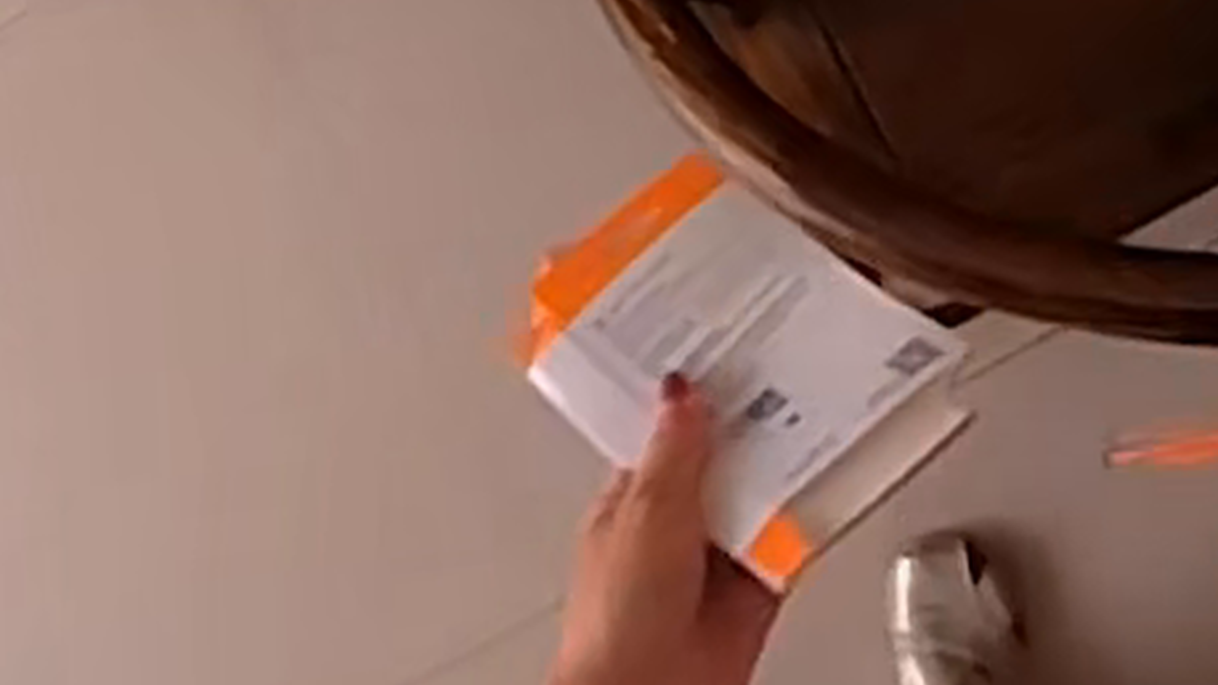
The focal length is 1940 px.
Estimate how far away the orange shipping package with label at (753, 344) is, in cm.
68.1
